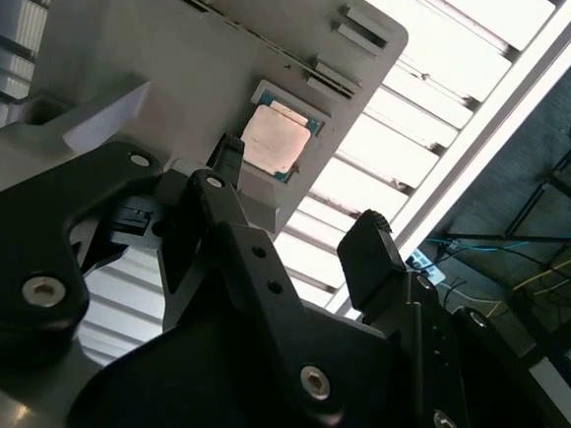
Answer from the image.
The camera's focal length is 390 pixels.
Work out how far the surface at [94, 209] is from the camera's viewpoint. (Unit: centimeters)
Roughly 8.4 centimeters from the viewpoint.
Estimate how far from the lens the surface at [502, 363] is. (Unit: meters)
About 0.101 meters from the camera.
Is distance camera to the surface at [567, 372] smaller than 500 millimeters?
no
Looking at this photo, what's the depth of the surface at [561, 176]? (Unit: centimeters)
I'd estimate 119.7 centimeters.
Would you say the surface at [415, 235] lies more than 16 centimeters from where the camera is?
yes
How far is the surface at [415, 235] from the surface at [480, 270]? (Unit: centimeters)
About 116.0 centimeters.
